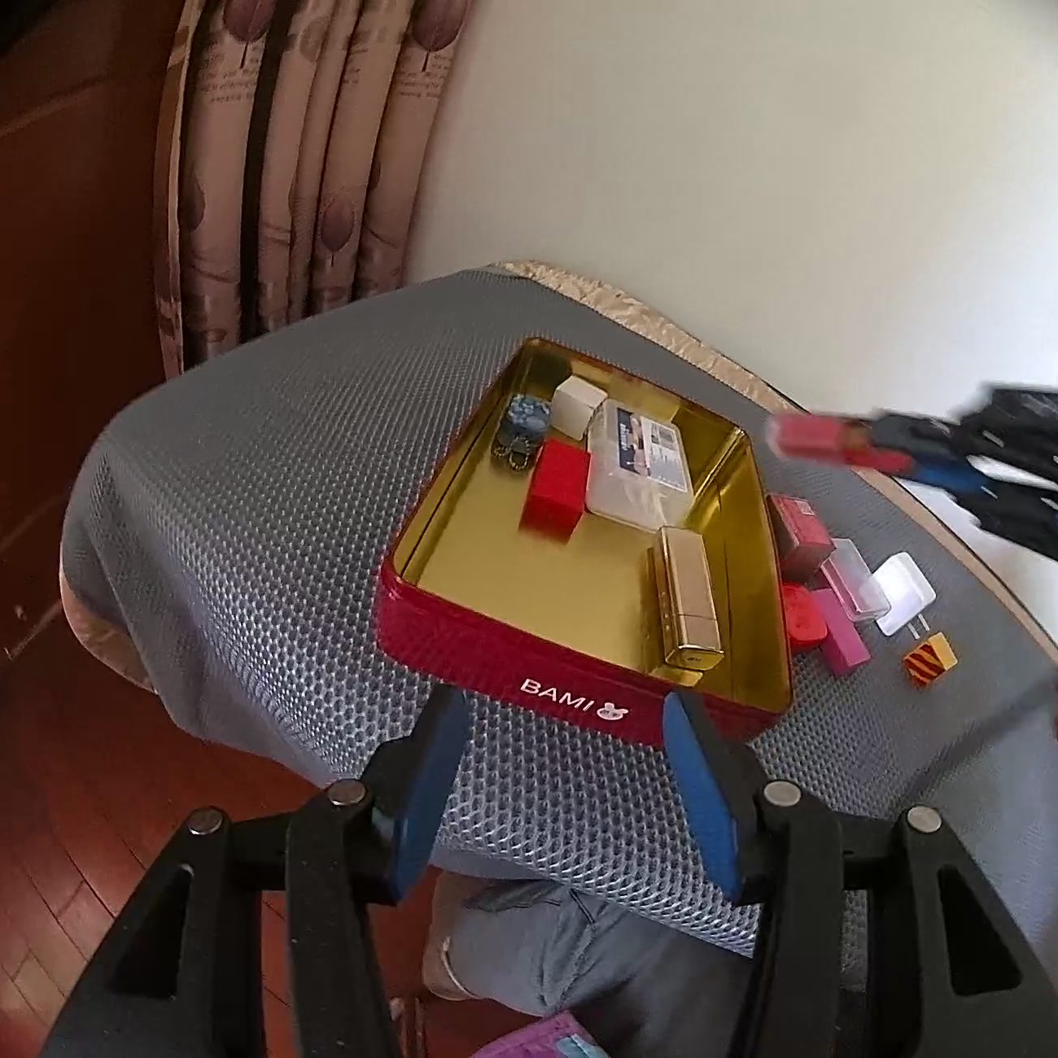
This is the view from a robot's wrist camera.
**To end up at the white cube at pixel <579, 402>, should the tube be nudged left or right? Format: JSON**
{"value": "left"}

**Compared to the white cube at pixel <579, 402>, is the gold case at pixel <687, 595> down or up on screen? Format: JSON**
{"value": "down"}

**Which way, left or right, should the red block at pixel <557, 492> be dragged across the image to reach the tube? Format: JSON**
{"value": "right"}

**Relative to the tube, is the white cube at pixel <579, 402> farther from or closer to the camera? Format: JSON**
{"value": "farther"}

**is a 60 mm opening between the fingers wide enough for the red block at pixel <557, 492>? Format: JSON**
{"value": true}

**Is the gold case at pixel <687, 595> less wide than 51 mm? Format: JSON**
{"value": true}

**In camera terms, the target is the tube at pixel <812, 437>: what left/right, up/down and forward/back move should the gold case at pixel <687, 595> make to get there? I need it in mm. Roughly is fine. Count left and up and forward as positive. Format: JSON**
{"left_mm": -51, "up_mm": 76, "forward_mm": -49}

